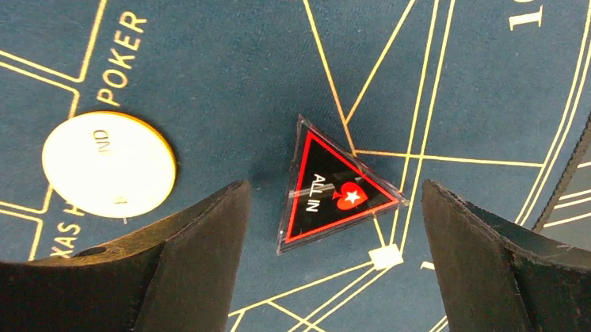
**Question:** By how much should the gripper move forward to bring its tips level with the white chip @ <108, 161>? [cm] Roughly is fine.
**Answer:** 1

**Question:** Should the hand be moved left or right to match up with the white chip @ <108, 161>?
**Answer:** left

